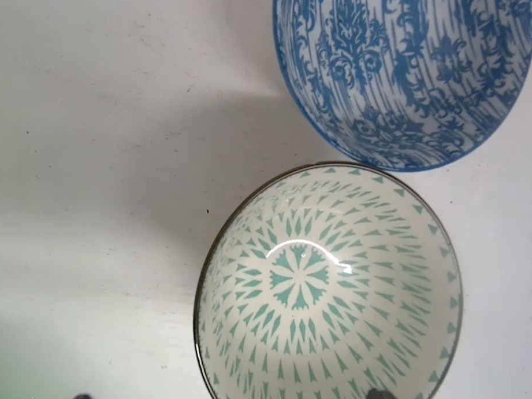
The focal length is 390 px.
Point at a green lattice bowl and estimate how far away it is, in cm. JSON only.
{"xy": [330, 309], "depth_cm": 21.7}
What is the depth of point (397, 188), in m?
0.163
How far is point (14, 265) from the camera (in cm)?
19.8
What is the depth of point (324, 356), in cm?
20.7
